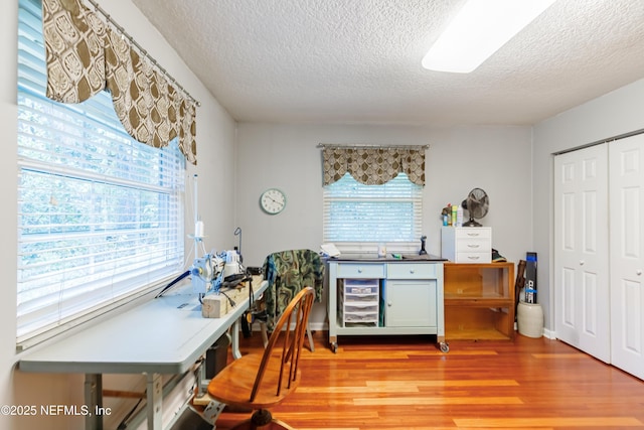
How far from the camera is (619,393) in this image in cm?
218

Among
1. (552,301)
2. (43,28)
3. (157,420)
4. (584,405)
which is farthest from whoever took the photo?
(552,301)

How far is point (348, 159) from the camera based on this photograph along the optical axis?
3359 millimetres

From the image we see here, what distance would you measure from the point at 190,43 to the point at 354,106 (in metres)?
1.53

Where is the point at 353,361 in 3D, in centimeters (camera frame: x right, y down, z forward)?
(28, 131, 266)

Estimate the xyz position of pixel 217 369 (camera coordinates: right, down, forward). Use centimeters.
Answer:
(-74, 110, 211)

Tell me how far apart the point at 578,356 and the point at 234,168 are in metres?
3.88

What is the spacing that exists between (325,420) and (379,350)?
114 cm

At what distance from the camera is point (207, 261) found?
1599 millimetres

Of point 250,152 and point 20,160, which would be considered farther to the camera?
point 250,152

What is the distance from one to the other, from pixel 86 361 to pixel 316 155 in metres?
2.82

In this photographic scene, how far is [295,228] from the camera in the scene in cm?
344

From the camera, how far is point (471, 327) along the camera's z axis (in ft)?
11.2

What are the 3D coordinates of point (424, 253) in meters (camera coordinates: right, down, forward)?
(1.14, 0.43, 3.31)

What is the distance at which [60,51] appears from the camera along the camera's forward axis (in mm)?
1014

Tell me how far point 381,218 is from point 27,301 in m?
2.98

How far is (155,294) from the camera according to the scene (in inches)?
69.2

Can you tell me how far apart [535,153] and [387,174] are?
1.76 metres

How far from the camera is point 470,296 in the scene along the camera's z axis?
3.21 metres

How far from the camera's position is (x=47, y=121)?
43.3 inches

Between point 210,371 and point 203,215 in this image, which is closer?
point 210,371

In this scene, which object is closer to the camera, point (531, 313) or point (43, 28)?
point (43, 28)

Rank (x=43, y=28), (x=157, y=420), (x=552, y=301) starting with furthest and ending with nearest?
(x=552, y=301) > (x=157, y=420) > (x=43, y=28)
